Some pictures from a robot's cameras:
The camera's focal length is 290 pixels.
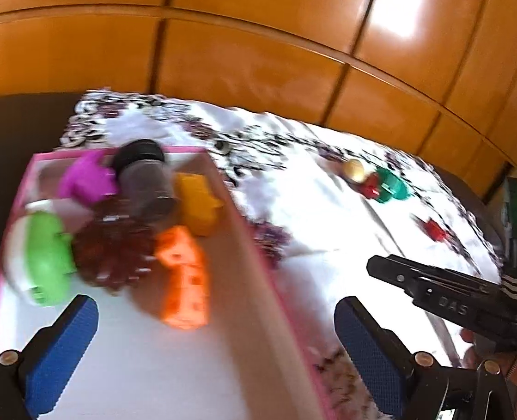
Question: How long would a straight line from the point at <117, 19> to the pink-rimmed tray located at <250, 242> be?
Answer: Straight line: 443 millimetres.

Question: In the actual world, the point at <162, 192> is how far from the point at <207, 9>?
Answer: I'd say 383 millimetres.

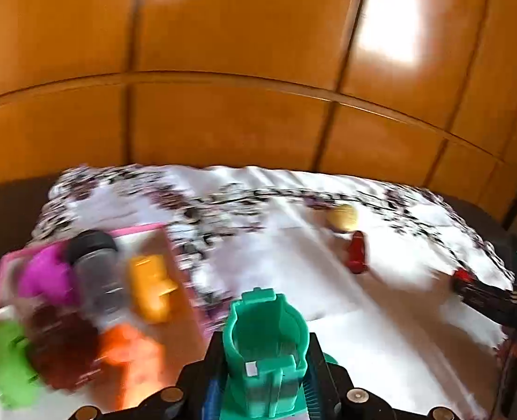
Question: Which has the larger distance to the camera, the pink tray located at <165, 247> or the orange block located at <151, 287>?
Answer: The farther one is the pink tray.

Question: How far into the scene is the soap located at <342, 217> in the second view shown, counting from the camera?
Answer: Roughly 388 millimetres from the viewpoint.

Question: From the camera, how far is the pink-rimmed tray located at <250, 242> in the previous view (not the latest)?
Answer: Roughly 220 millimetres from the viewpoint.

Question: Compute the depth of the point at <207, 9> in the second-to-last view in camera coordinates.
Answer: 398 millimetres.

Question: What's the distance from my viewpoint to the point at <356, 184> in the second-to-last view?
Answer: It's about 426 millimetres away.

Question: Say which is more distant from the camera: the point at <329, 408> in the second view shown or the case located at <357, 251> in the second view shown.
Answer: My answer is the case located at <357, 251> in the second view shown.

